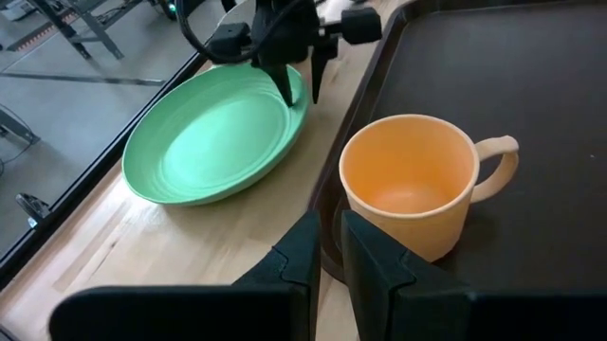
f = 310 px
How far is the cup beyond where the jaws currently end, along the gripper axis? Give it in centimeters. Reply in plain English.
It's 13.7 centimeters.
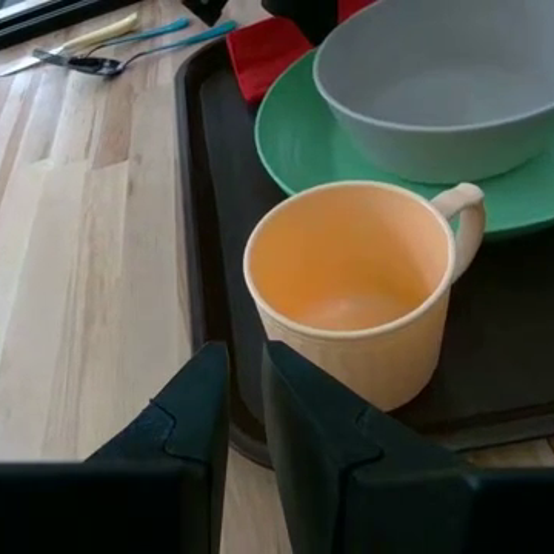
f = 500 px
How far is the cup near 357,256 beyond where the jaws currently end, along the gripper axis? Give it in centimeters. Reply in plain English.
It's 15.4 centimeters.
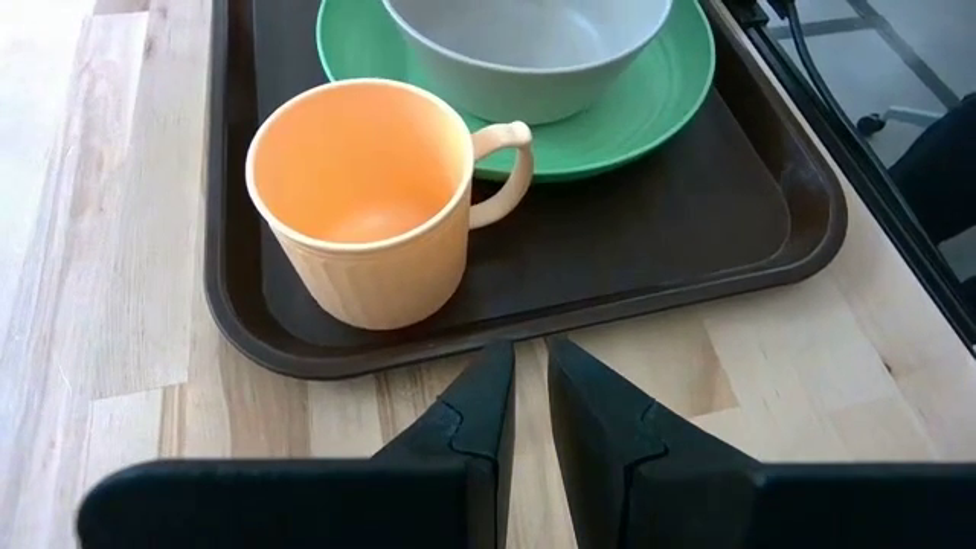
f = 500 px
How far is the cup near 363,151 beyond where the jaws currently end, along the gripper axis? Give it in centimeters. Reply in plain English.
It's 14.0 centimeters.
